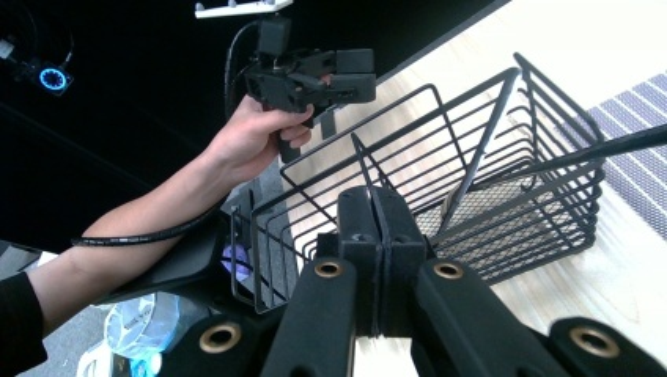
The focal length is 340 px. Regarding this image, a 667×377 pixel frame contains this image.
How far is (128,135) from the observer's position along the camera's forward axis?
42.18 inches

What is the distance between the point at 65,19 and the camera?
2.805ft

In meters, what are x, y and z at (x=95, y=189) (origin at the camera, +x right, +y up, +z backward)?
(-0.694, 0.001, -0.993)

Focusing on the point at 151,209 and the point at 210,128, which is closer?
the point at 151,209

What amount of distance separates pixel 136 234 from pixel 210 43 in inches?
30.10

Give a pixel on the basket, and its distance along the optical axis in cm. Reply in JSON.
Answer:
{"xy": [474, 157], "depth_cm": 22.9}

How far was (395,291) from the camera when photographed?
0.265ft

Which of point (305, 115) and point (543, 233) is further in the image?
point (305, 115)

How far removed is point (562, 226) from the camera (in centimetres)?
25.2

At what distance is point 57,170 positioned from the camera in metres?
0.92

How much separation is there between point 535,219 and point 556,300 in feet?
0.21

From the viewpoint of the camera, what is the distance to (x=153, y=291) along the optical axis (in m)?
0.45

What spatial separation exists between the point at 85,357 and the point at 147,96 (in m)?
1.04

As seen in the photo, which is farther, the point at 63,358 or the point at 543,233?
the point at 63,358

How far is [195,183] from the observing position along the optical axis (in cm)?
36.6

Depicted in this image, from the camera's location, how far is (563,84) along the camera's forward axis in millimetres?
319

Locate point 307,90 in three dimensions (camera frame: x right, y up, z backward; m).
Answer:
(-0.021, 0.085, -0.292)

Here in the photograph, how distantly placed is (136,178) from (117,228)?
78.1cm
